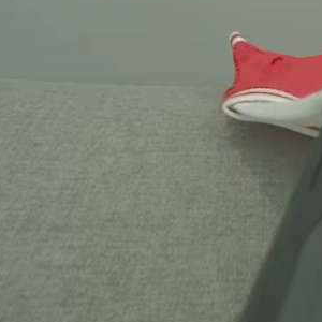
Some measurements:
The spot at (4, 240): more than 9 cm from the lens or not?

yes

